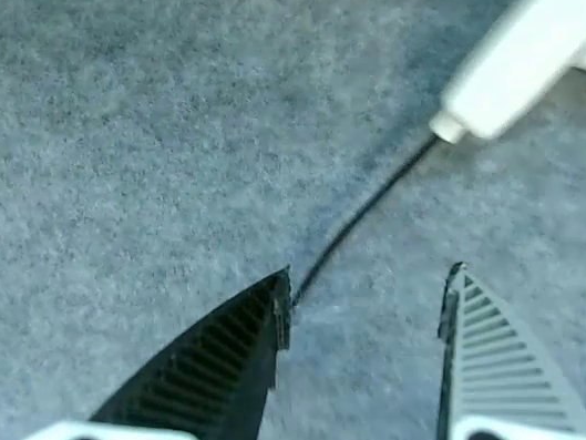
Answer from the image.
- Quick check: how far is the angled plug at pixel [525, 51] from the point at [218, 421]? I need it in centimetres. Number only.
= 12.5
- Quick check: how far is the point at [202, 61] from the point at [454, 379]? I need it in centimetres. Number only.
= 16.0
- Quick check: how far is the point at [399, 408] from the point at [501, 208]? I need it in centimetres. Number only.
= 9.4
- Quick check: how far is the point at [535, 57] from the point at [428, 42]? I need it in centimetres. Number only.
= 4.7
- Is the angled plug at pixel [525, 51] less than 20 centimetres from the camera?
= Yes.
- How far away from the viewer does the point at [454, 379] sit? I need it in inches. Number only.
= 3.5
